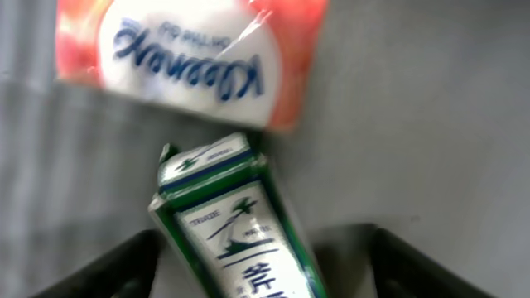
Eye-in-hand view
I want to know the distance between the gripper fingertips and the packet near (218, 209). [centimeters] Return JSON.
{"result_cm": 3.8}
